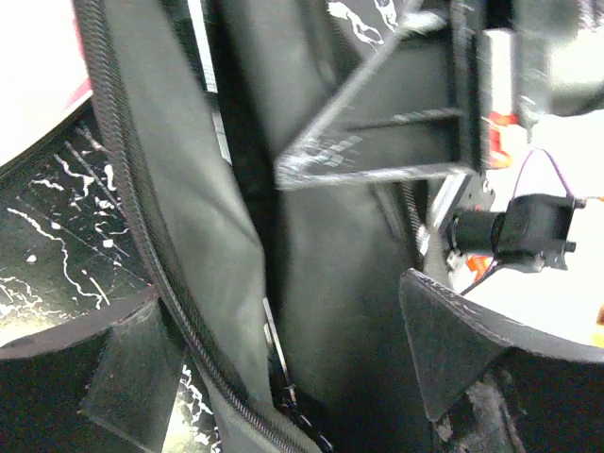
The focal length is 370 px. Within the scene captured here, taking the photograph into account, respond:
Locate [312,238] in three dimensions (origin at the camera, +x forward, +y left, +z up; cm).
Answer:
(18.9, -0.5, -0.4)

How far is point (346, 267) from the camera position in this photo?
188mm

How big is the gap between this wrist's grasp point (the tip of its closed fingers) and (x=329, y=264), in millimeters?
44

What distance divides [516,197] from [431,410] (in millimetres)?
398

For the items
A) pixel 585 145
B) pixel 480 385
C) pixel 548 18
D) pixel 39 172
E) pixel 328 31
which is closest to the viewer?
pixel 480 385

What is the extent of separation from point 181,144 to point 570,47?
0.148 m

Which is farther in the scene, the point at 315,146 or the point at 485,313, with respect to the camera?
the point at 315,146

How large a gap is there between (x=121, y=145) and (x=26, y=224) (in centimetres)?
20.1

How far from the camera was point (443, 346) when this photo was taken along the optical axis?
104mm

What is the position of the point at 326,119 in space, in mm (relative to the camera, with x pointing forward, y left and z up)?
(159, -10, 48)

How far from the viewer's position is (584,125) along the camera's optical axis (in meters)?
0.675

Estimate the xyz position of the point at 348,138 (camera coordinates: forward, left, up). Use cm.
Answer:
(15.9, -2.0, 4.0)

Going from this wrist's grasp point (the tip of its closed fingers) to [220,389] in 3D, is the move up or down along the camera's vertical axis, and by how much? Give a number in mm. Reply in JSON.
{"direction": "down", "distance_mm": 37}

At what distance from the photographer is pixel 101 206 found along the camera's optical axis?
0.277 m

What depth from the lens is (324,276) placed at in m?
0.194

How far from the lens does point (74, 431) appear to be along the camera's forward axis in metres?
0.071

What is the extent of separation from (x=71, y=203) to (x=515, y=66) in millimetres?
283

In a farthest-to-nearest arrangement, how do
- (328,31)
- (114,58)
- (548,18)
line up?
(328,31) > (548,18) > (114,58)

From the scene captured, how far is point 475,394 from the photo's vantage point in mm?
85

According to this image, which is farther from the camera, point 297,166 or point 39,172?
point 39,172

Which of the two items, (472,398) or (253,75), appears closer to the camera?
(472,398)

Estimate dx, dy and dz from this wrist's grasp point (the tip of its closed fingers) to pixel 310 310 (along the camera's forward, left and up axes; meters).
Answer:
(0.054, -0.006, -0.025)

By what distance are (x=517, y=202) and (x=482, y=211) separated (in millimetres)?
53

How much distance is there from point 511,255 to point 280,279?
1.101 feet

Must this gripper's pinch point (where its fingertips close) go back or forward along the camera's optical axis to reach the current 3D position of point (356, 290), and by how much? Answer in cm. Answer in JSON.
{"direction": "forward", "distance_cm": 4.1}

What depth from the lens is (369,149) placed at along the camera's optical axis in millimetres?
158

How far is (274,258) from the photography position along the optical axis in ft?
0.661
